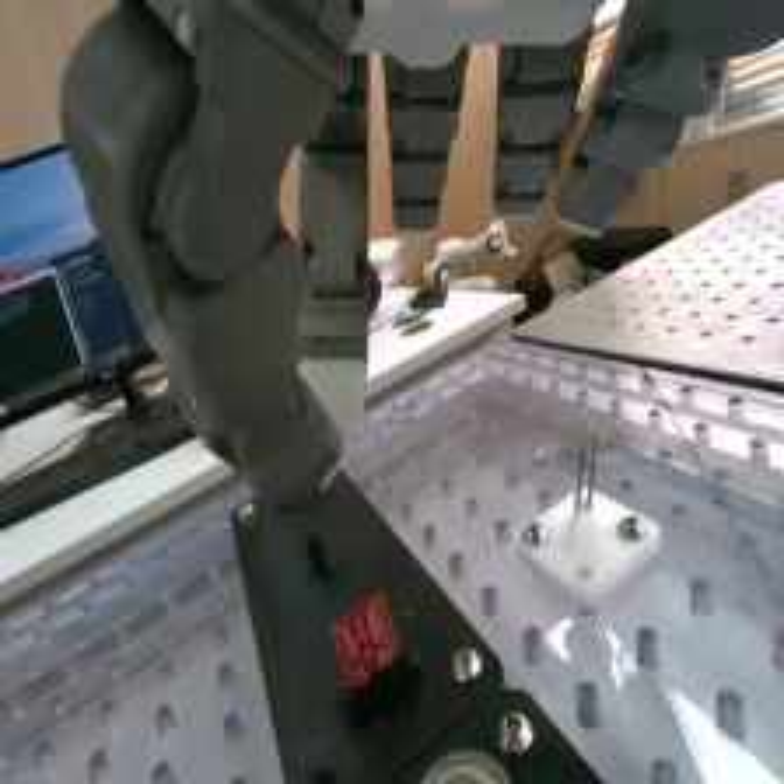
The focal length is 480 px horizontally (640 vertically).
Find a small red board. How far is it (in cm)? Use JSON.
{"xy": [369, 642], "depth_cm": 15.6}
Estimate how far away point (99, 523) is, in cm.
58.5
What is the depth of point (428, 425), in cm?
33.2
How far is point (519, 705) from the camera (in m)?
0.137
